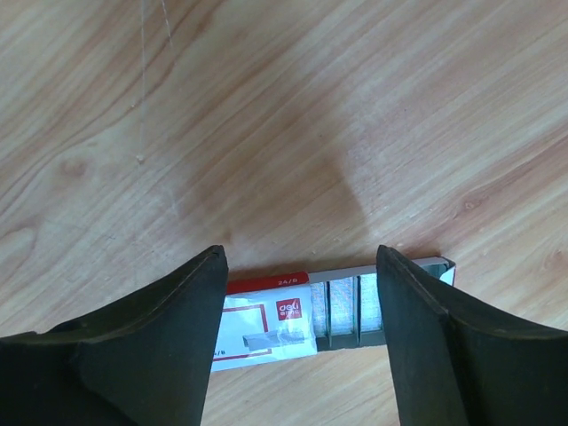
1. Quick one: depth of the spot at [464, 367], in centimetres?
6.5
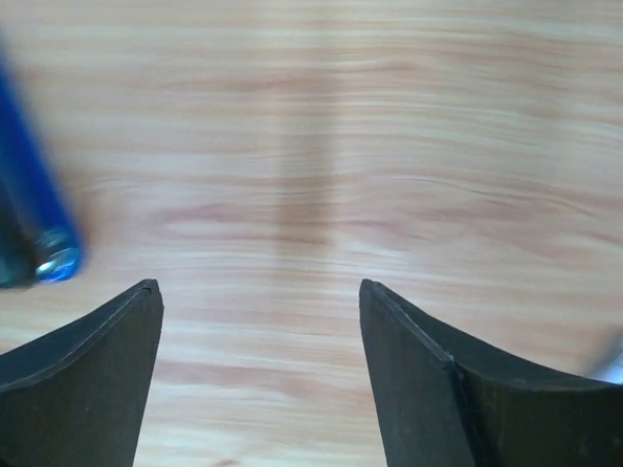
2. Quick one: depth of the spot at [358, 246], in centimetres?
26.5
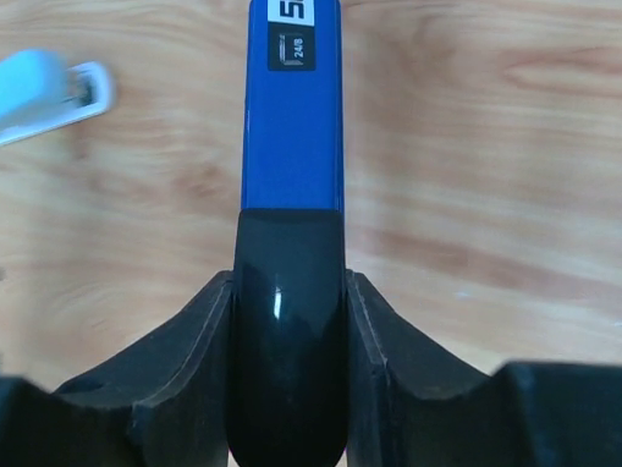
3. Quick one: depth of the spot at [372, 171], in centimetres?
26.3
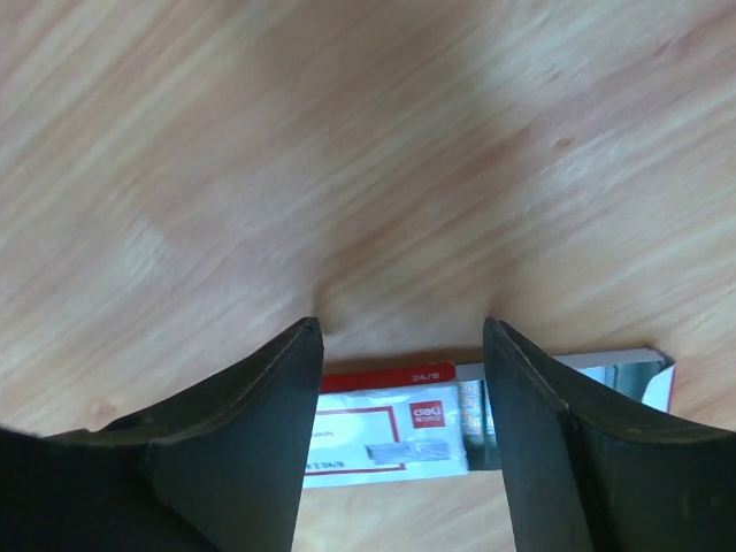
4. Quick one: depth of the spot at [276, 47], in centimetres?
12.2
